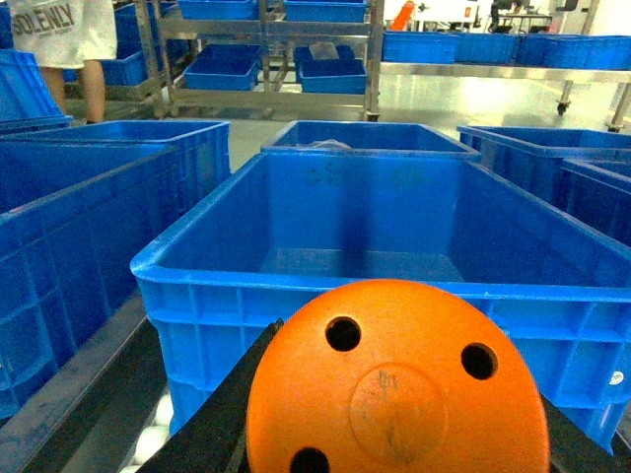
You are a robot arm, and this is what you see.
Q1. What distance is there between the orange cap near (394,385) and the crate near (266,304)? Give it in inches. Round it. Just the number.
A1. 6

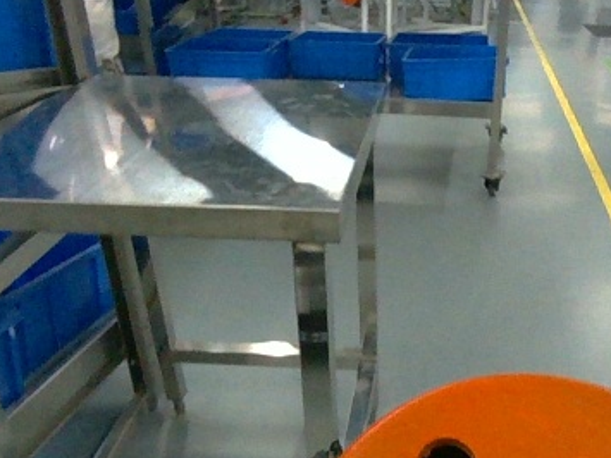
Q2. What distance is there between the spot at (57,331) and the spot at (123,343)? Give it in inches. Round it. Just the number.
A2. 7

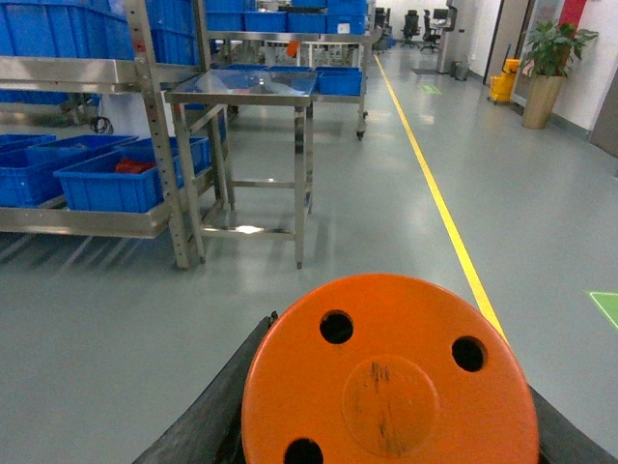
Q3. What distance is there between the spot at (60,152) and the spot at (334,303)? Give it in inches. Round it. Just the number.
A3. 89

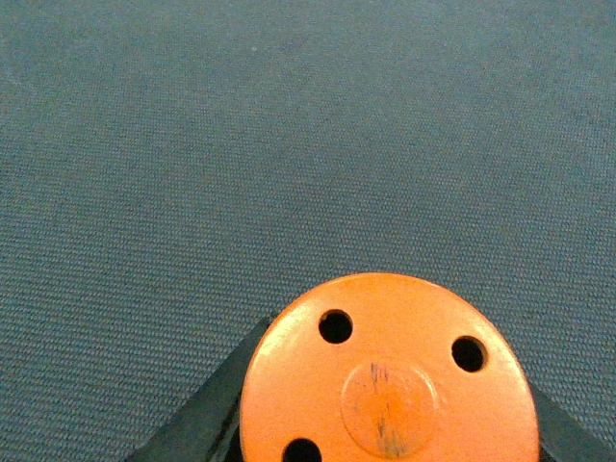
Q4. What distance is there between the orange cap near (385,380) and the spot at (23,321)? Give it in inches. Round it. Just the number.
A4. 6

